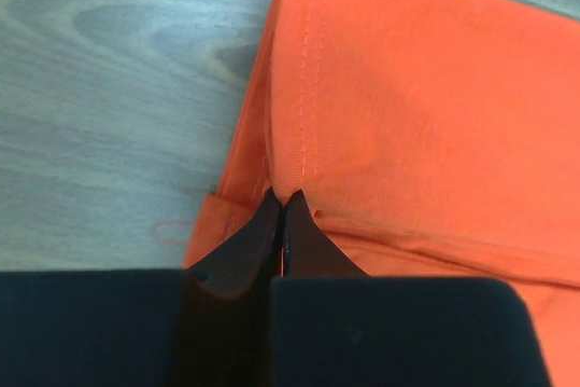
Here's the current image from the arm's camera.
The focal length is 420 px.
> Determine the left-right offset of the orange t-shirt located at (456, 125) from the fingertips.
6.5 cm to the right
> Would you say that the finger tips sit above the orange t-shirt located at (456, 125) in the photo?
no
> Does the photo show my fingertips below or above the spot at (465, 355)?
above
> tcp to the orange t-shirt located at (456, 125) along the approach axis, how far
2.7 cm
